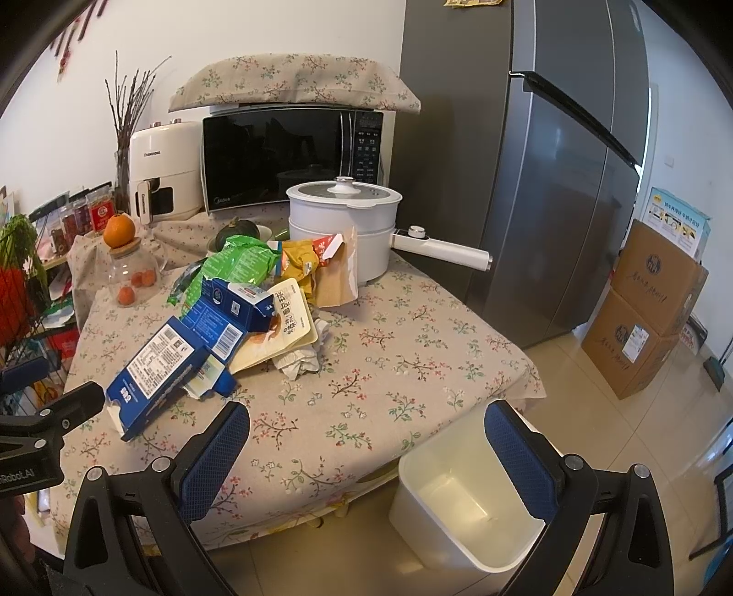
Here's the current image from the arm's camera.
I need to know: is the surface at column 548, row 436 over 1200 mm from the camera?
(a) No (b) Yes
a
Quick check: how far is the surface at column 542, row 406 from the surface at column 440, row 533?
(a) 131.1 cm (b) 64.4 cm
b
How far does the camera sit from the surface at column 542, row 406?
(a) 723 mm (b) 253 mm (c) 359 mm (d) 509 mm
a
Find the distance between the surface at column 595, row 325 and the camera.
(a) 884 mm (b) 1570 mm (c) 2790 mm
a
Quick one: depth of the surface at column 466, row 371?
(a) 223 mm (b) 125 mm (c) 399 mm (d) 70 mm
c
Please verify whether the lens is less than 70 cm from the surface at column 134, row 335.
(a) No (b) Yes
b
